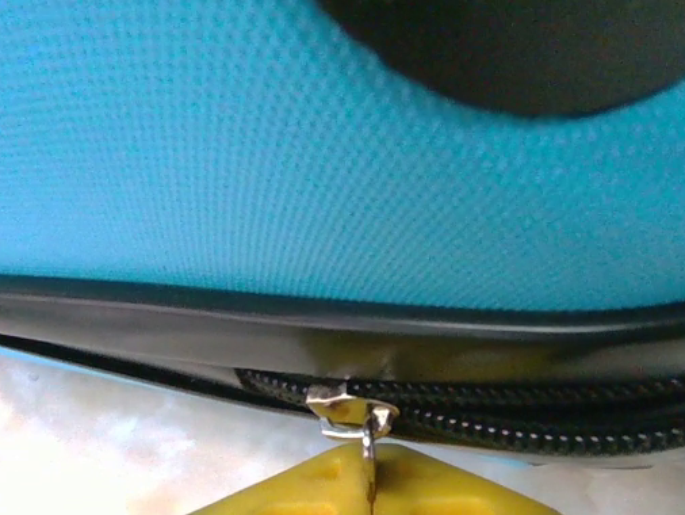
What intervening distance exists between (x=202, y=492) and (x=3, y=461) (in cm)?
10.8

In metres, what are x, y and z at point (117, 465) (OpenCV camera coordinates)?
(-0.089, 0.082, 0.210)

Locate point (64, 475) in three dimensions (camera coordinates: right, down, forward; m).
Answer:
(-0.113, 0.088, 0.217)

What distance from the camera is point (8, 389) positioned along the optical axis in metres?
0.26

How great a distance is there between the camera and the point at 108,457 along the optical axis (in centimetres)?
21.3

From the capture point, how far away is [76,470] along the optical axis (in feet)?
0.71

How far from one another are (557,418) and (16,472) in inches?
9.20

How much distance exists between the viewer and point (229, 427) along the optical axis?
0.20 metres

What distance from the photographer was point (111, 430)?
8.65 inches

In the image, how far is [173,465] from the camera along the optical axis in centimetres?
19.9

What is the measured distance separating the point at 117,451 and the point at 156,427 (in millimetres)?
19

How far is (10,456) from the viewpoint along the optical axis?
23.4 cm

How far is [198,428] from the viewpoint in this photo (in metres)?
0.20

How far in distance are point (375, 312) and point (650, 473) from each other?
10.9 centimetres

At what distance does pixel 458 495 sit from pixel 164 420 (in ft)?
0.55

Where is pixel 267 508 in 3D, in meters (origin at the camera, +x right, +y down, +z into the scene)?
(-0.010, 0.033, 0.070)

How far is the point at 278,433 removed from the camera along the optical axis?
19.0cm

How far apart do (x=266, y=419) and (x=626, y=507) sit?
0.12m
